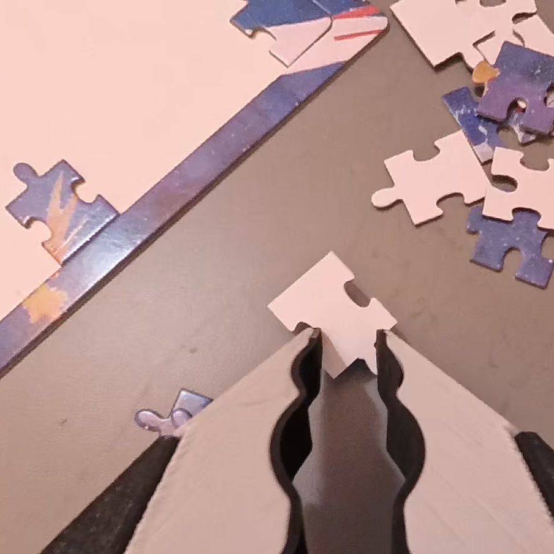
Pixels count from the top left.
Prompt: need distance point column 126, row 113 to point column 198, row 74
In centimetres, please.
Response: 3

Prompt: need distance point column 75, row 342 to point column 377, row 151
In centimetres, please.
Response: 13

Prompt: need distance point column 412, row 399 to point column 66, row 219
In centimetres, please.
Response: 15

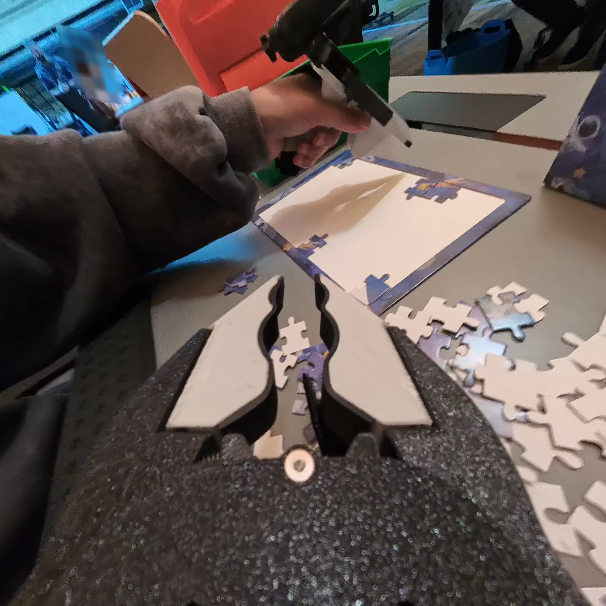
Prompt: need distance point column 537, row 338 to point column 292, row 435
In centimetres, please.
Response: 19

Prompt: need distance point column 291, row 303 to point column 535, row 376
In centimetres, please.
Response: 20

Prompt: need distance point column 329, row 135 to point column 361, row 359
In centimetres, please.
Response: 32

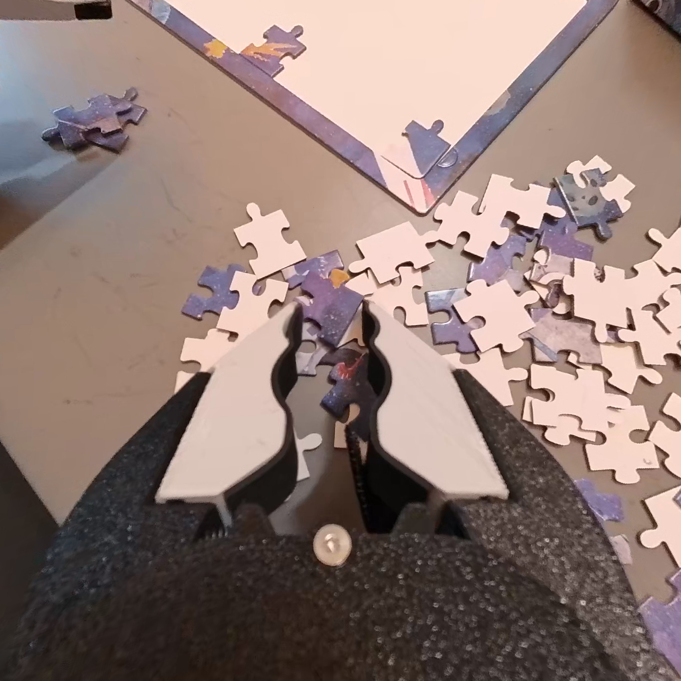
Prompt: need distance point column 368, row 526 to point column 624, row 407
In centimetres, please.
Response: 13

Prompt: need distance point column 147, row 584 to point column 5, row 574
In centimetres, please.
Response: 12

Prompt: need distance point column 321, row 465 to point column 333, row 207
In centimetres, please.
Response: 13

